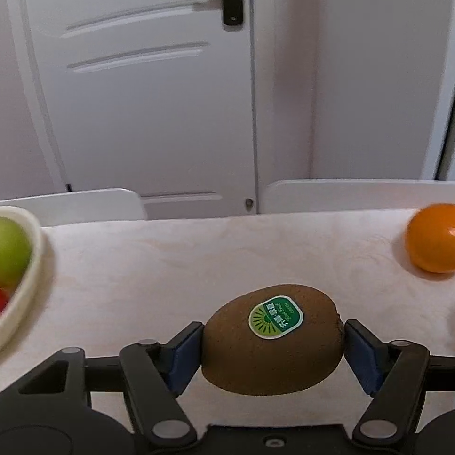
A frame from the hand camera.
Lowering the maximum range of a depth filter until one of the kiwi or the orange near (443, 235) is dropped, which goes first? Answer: The orange.
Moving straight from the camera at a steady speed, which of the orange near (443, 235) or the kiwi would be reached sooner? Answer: The kiwi.
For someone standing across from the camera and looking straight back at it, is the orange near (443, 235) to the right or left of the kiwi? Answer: Left.
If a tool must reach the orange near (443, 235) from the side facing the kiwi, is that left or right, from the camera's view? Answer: Left.
